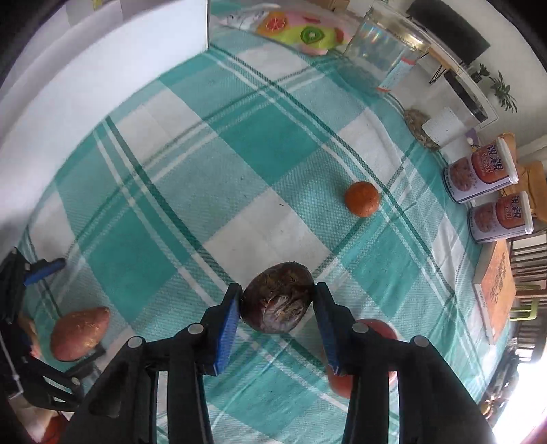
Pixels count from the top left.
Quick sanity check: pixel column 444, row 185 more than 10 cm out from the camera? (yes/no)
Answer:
Yes.
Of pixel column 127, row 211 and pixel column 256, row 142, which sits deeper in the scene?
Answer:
Pixel column 256, row 142.
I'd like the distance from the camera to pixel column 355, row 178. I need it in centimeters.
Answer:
21.0 cm.
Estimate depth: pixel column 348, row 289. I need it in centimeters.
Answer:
19.0 cm.
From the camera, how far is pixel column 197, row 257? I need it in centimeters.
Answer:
16.9 cm.
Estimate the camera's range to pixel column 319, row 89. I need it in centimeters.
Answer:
22.6 cm.
